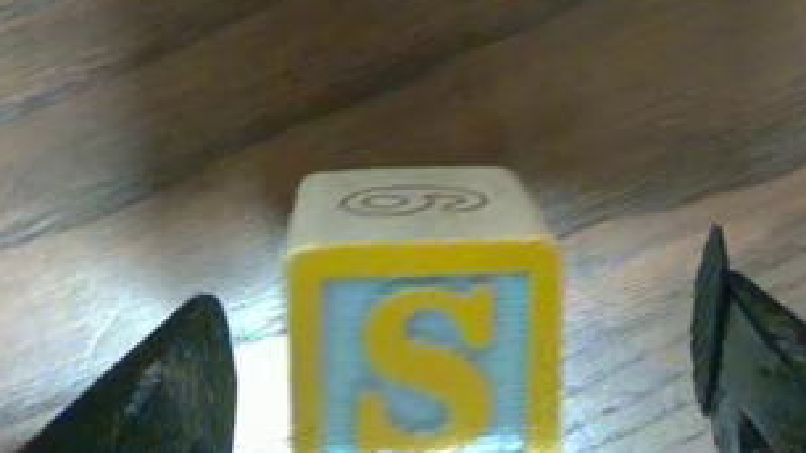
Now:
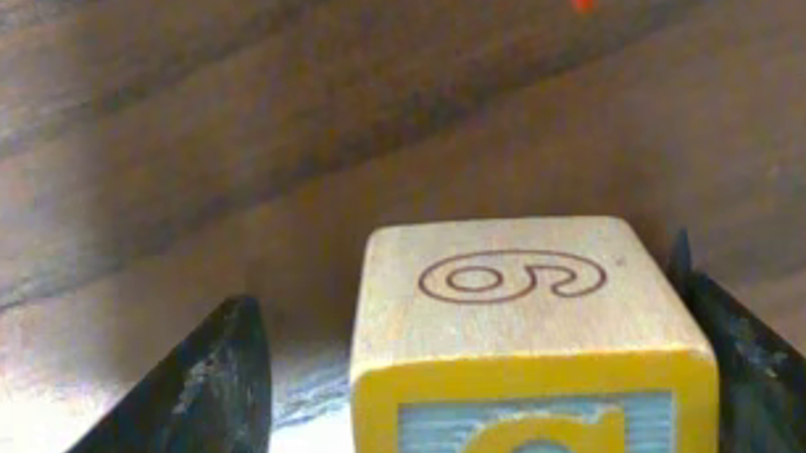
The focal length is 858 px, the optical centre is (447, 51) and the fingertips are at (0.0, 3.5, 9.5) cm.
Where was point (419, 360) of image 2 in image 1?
[335, 245]
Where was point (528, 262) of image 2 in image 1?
[427, 192]
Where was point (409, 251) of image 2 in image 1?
[335, 186]
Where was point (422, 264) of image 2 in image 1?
[344, 193]
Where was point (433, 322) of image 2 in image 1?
[349, 226]
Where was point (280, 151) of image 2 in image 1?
[265, 104]
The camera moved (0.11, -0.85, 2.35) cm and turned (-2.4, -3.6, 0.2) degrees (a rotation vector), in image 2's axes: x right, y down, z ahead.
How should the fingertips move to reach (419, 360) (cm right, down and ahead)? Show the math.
In image 1: (335, 245)
Lens distortion: small
With the camera's turn undone = (335, 245) rotated by (2.4, 3.6, -0.2) degrees = (391, 207)
Parallax in y = 207 − 360 = -153 px
Pixels from centre = 207 − 51 = 156 px
Depth = (focal length × move down − pixels from centre × move ahead) / parallax = (858 × (-0.85) − 156 × 2.35) / (-153) = (-729.3 − 366.6) / (-153) = -1095.9 / (-153) = 7.2 cm
Right of the camera = (x − centre x) × depth / focal length = (419 − 447) × 7.2 / 858 = -0.2 cm
Down from the camera = (y − centre y) × depth / focal length = (360 − 51) × 7.2 / 858 = 2.6 cm
From the fingertips = (right, down, depth) − fingertips = (-0.2, 2.6, 7.2) − (0.0, 3.5, 9.5) = (-0.2, -0.9, -2.3) cm
Is that point where the fingertips would close? maybe
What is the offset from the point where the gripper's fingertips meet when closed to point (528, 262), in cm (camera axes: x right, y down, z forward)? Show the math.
In image 1: (427, 192)
Lens distortion: small
With the camera's turn undone = (427, 192) rotated by (2.4, 3.6, -0.2) degrees = (481, 155)
Parallax in y = 155 − 262 = -107 px
Pixels from centre = 155 − 51 = 104 px
Depth = (focal length × move down − pixels from centre × move ahead) / parallax = (858 × (-0.85) − 104 × 2.35) / (-107) = (-729.3 − 244.4) / (-107) = -973.7 / (-107) = 9.1 cm
Right of the camera = (x − centre x) × depth / focal length = (528 − 447) × 9.1 / 858 = 0.9 cm
Down from the camera = (y − centre y) × depth / focal length = (262 − 51) × 9.1 / 858 = 2.2 cm
From the fingertips = (right, down, depth) − fingertips = (0.9, 2.2, 9.1) − (0.0, 3.5, 9.5) = (0.9, -1.3, -0.4) cm
Is that point where the fingertips would close? maybe
